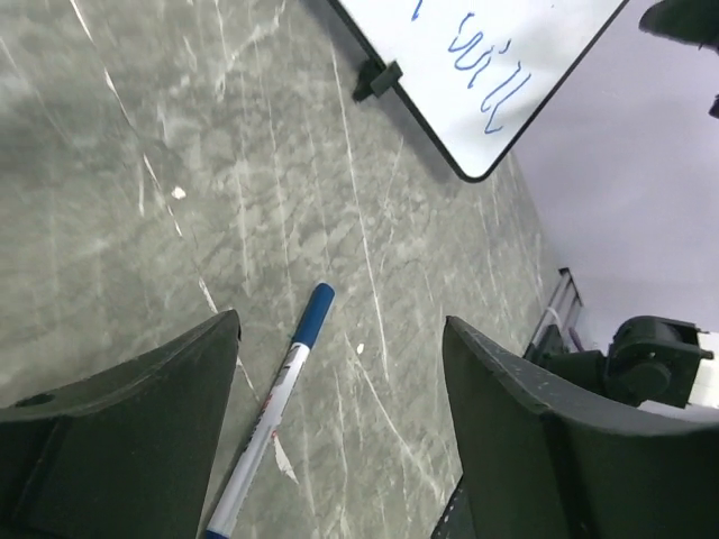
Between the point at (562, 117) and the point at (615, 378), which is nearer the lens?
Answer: the point at (615, 378)
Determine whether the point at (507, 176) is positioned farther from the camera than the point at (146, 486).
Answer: yes
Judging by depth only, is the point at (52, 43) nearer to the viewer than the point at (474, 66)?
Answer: yes
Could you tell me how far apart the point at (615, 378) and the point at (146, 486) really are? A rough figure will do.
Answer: 45 cm
